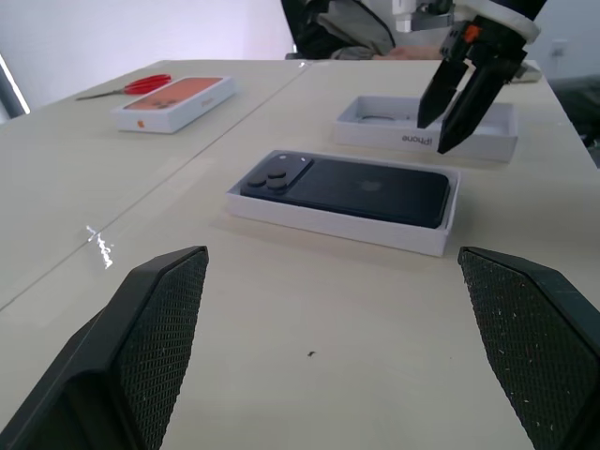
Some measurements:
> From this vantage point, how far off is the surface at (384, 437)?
~0.151 metres
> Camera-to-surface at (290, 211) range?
~0.274 metres
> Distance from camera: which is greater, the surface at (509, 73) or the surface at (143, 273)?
the surface at (509, 73)
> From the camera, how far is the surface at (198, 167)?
~0.376 metres
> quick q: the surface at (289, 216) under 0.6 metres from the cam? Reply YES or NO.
YES
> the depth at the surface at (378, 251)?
~0.251 metres
